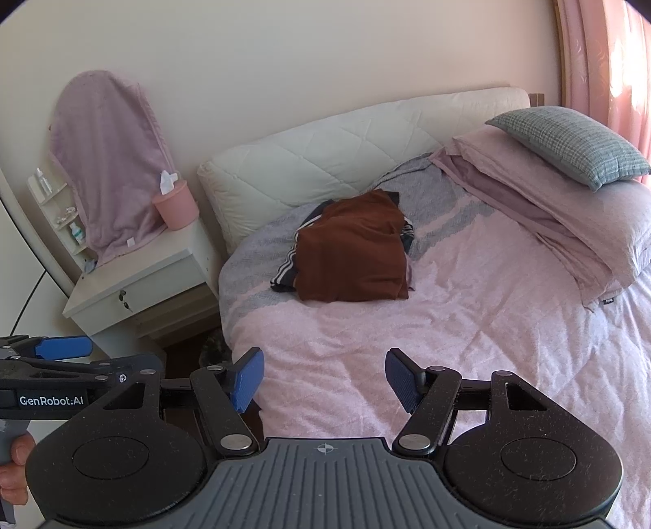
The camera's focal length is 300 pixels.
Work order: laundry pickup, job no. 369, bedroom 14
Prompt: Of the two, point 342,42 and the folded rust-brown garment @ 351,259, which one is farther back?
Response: point 342,42

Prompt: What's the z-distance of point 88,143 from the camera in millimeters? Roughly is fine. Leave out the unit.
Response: 785

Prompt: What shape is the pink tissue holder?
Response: The pink tissue holder is roughly cylindrical.

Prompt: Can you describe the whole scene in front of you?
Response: You are facing a bedroom with a bed covered in pink and grey bedding, and a brown garment lies on it near a white padded headboard. Pillows are piled on the right near a pink curtain. On the left is a small white table with a drawer, a pink tissue holder and an upright shape draped with a mauve cloth.

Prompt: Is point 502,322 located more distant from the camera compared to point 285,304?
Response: No

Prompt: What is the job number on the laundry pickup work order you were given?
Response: The job number is 369.

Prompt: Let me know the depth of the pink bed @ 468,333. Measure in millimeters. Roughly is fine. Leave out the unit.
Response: 492

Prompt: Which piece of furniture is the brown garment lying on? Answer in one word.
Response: Bed

